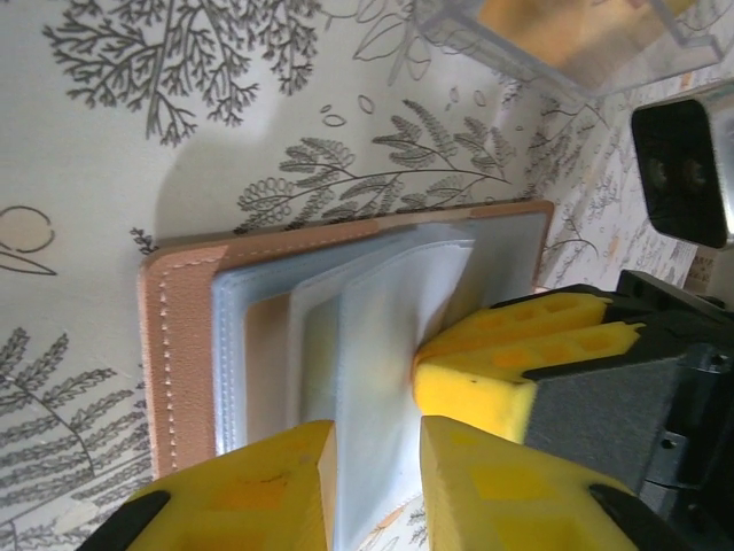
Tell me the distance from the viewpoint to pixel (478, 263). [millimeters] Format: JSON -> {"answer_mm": 154}
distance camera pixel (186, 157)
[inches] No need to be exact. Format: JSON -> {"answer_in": 3}
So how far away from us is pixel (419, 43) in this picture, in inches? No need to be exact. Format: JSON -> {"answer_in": 4}
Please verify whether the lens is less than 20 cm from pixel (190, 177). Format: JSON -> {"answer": true}
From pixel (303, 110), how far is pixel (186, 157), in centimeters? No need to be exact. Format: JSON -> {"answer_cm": 3}
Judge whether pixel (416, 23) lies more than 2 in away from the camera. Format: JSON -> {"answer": true}
